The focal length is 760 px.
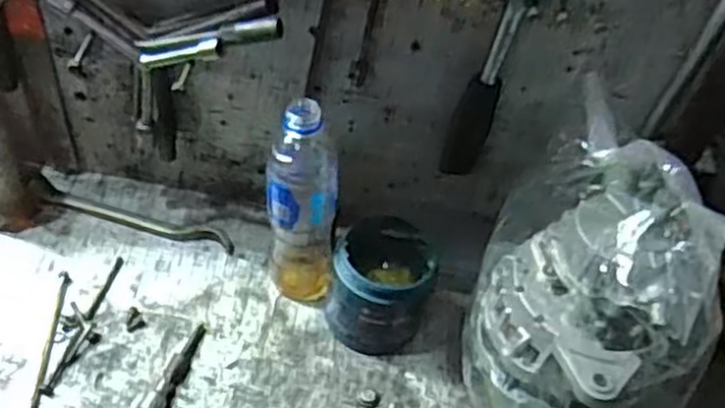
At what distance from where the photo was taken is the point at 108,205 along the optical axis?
0.794m

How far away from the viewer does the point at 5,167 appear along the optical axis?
702 millimetres

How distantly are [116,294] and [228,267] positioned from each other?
116 millimetres

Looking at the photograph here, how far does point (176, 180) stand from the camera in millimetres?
823

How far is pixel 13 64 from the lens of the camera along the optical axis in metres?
0.707

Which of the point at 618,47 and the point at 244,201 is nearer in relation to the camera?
the point at 618,47

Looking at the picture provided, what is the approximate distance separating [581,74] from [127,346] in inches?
18.09

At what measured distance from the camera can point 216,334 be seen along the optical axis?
2.315ft

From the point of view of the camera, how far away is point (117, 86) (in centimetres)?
72.9

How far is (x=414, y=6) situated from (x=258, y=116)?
0.190 meters

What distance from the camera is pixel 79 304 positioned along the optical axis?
0.698 m

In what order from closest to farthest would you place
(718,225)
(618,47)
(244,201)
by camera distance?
(718,225)
(618,47)
(244,201)

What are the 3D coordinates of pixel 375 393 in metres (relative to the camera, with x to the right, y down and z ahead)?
(0.009, 0.174, 0.691)

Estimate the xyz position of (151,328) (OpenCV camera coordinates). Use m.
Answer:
(-0.203, 0.120, 0.698)

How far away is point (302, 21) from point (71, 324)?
0.350 metres

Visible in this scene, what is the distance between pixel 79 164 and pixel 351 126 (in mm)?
315

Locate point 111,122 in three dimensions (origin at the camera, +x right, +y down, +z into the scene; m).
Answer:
(-0.263, -0.084, 0.766)

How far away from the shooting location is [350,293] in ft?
2.243

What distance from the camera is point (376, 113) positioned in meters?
0.716

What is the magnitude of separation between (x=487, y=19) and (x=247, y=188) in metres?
0.308

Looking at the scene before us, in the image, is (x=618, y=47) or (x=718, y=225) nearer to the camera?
(x=718, y=225)

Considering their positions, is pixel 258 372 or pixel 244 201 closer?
pixel 258 372

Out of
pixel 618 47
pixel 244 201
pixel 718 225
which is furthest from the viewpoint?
pixel 244 201
